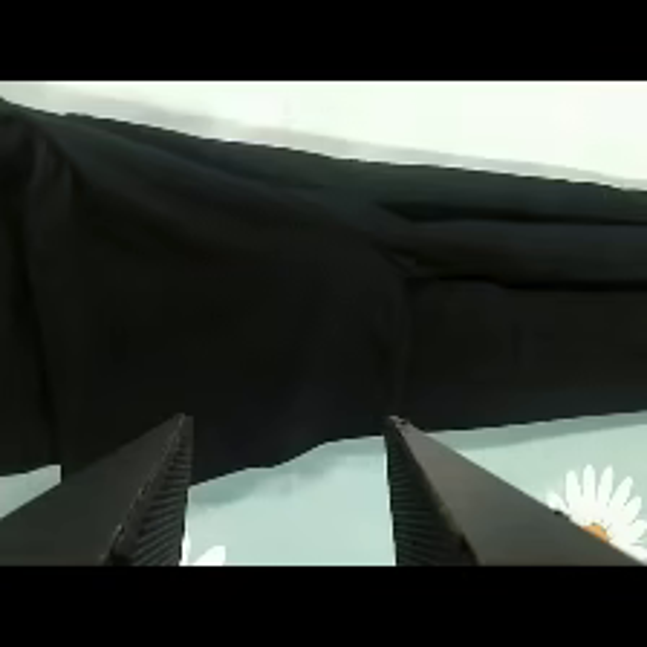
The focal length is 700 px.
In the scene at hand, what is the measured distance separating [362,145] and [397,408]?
0.492 ft

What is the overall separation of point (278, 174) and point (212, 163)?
1.45 inches

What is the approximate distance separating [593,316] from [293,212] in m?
0.218

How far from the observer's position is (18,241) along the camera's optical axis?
30.4 cm

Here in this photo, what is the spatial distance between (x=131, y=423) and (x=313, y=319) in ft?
0.348

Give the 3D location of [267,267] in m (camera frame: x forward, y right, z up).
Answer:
(0.348, -0.017, 0.034)

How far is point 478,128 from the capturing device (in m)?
0.431

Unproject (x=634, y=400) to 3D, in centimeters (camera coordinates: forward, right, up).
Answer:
(47.4, 22.7, -4.5)

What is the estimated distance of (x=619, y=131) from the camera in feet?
1.612

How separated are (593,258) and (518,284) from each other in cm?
5.4

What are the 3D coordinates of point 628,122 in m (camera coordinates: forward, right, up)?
(0.496, 0.233, 0.152)

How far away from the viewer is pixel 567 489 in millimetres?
467

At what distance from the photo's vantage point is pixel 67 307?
1.015 feet

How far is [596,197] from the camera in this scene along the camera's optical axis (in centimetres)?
44.6

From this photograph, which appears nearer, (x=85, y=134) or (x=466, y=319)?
(x=85, y=134)

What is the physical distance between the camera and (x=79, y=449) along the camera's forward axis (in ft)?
1.027

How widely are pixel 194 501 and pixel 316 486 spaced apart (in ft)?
0.225

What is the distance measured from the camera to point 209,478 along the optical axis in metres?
0.343

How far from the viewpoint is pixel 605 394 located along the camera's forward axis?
0.460 meters

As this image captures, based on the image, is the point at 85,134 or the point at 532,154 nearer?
the point at 85,134
